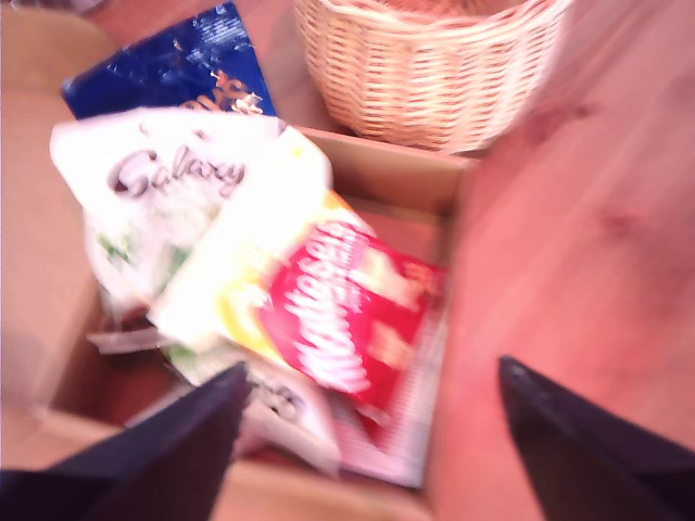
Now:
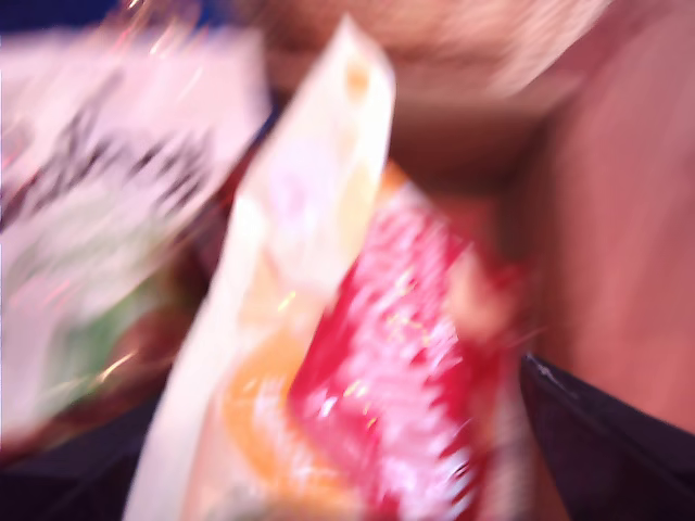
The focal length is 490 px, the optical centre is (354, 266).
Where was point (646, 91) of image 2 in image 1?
[558, 172]
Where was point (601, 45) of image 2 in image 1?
[534, 136]
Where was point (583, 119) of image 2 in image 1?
[506, 186]
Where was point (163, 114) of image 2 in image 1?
[222, 153]
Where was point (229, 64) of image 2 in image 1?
[263, 130]
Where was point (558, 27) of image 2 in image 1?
[477, 126]
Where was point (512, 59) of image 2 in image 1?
[448, 141]
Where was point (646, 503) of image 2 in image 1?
on the gripper
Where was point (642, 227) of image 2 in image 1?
[528, 264]
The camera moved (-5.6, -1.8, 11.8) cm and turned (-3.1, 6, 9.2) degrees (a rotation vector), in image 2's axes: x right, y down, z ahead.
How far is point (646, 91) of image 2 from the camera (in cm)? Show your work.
Same point in image 1: (558, 172)
Lens distortion: small
Without the rotation = (558, 172) rotated by (3.1, -6, -9.2) degrees = (484, 121)
Parallax in x = 484 − 646 = -162 px
Pixels from centre = 484 − 354 = 130 px
Depth = (focal length × move right − pixels from centre × move ahead) / parallax = (490 × (-5.6) − 130 × 11.8) / (-162) = (-2744 − 1534) / (-162) = -4278 / (-162) = 26.4 cm
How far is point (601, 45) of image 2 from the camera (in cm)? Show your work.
Same point in image 1: (534, 136)
Lens distortion: small
Without the rotation = (534, 136) rotated by (3.1, -6, -9.2) degrees = (456, 89)
Parallax in x = 456 − 601 = -145 px
Pixels from centre = 456 − 354 = 102 px
Depth = (focal length × move right − pixels from centre × move ahead) / parallax = (490 × (-5.6) − 102 × 11.8) / (-145) = (-2744 − 1203.6) / (-145) = -3947.6 / (-145) = 27.2 cm
